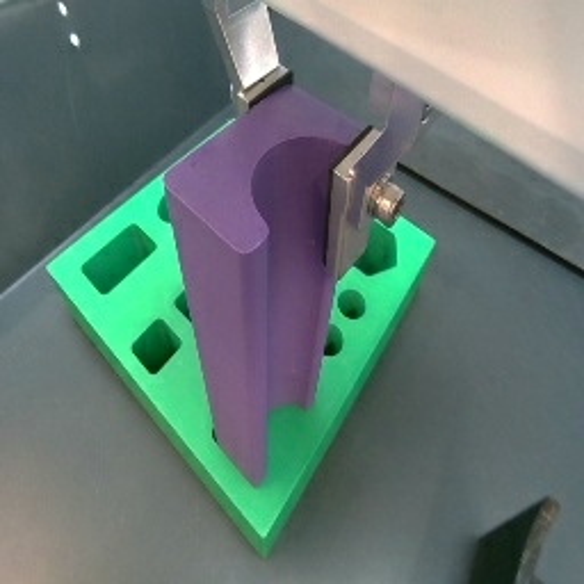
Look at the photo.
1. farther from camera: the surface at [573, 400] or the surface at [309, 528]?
surface at [573, 400]
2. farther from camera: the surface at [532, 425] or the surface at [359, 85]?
surface at [359, 85]
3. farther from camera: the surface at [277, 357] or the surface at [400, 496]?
surface at [400, 496]
